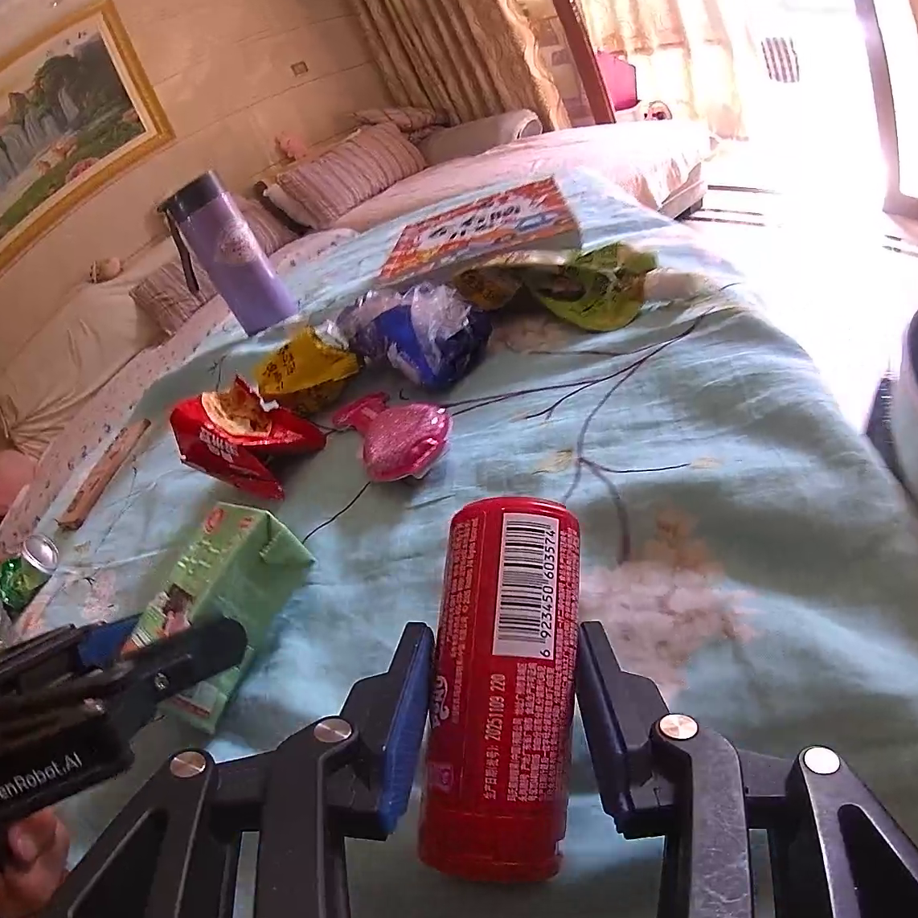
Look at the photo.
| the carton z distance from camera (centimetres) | 15 |
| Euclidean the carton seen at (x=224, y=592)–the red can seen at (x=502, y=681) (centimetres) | 11 |
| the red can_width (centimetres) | 3 |
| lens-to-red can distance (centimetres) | 10 |
